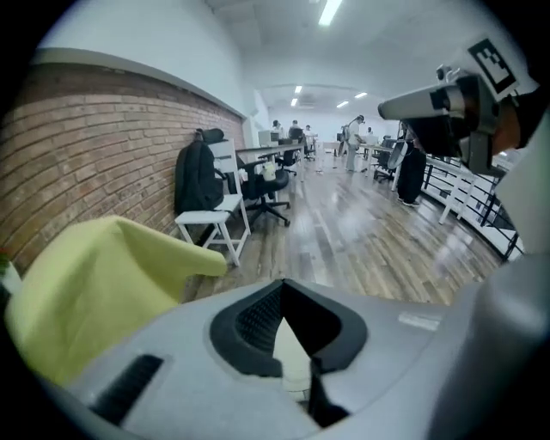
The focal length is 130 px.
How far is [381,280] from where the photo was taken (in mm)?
694

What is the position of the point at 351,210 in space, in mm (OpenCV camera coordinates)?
(901, -85, 1480)

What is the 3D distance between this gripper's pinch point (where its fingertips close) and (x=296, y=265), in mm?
863

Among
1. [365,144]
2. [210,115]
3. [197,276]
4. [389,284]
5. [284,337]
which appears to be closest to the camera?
[284,337]

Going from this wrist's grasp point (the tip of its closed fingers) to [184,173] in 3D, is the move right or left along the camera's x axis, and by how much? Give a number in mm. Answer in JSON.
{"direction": "left", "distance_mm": 661}

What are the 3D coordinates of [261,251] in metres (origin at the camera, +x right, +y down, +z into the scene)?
(-0.136, 0.280, 1.056)

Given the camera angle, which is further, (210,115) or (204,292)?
(210,115)

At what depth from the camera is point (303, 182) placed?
2.505 metres

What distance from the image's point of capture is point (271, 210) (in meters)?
1.371

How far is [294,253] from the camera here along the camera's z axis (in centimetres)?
100.5

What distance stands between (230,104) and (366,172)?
344.4cm

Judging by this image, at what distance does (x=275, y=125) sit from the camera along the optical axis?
3.564 meters

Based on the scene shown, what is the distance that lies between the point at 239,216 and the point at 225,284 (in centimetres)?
92.2

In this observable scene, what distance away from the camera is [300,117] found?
450.3 cm

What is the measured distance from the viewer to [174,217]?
0.824 meters

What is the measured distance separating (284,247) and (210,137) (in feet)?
4.156

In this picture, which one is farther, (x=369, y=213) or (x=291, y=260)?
(x=369, y=213)

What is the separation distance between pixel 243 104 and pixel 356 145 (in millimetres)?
2830

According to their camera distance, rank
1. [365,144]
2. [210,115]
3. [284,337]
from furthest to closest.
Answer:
[365,144] → [210,115] → [284,337]

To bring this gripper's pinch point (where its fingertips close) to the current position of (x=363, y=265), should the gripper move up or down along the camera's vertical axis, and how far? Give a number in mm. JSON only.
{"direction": "down", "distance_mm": 302}

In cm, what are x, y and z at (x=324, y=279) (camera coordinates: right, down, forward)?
(30.8, 41.2, 78.7)

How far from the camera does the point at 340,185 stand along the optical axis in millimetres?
2271

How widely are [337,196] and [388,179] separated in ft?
6.337

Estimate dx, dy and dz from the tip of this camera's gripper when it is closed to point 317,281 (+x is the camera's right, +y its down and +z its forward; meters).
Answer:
(0.250, 0.364, 0.671)

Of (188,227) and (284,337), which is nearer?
(284,337)

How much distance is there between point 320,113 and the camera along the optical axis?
4.213m

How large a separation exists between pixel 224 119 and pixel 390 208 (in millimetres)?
2737
